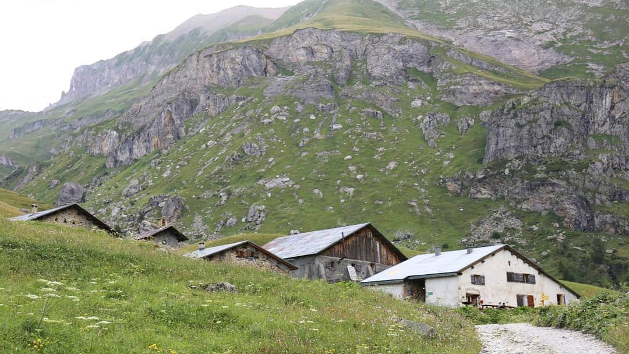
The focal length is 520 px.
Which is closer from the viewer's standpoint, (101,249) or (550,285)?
(101,249)

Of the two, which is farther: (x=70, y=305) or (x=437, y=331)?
(x=437, y=331)

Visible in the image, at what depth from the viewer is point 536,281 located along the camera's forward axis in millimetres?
52500

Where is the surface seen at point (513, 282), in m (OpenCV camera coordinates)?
(19.28, 10.19, 50.59)

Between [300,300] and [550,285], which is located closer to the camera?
[300,300]

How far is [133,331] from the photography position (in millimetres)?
14102

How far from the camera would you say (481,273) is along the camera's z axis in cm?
4753

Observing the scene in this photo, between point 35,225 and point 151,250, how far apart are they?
33.7 ft

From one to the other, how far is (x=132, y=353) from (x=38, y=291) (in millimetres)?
7461

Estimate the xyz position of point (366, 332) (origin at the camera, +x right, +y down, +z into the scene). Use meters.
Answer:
(1.71, 5.08, 17.08)

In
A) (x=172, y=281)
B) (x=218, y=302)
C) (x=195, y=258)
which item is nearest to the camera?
(x=218, y=302)

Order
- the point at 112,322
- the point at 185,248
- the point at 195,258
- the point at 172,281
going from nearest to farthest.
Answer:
1. the point at 112,322
2. the point at 172,281
3. the point at 195,258
4. the point at 185,248

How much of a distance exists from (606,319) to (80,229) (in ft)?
110

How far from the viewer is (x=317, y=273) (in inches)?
2108

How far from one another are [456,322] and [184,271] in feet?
42.6

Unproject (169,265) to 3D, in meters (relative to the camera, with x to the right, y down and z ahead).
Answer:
(-7.12, 4.32, 25.58)

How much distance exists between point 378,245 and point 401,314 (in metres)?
37.9

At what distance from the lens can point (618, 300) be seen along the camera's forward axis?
23.9 metres

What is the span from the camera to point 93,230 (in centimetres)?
3803

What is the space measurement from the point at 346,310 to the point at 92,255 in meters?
12.7

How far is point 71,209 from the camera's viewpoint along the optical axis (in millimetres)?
49719

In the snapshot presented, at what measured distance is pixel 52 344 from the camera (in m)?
11.8

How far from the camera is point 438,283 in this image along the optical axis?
46.2 metres
